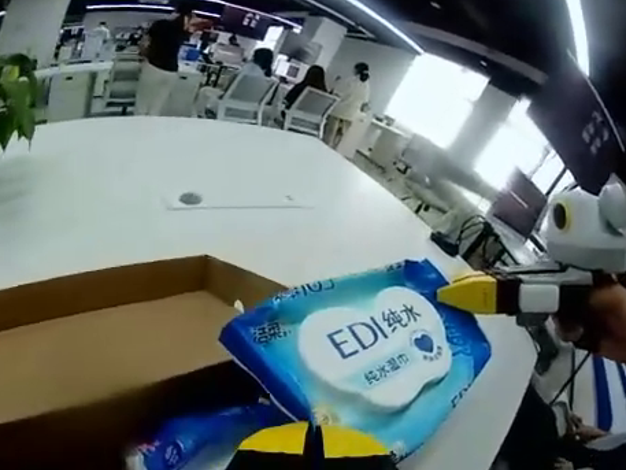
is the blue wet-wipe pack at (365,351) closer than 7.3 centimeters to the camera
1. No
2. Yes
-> 1
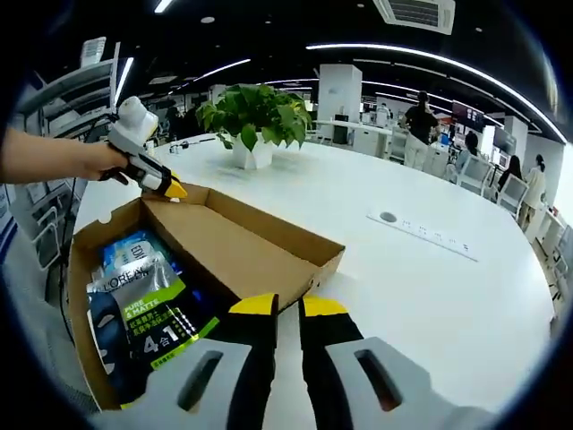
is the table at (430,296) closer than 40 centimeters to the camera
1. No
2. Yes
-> 2
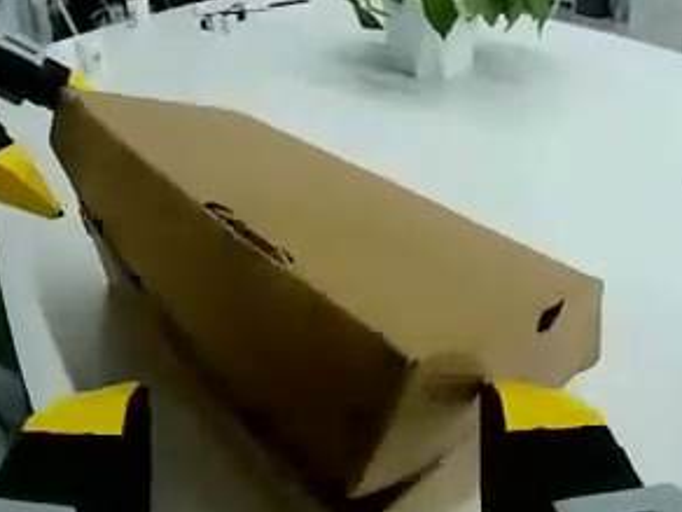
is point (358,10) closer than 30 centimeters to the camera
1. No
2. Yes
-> 1
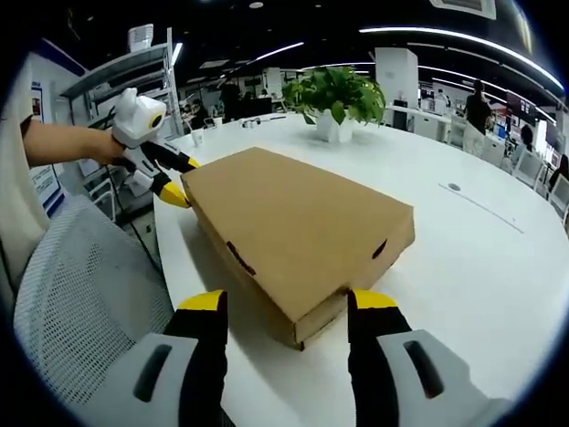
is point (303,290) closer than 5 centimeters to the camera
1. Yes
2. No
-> 2
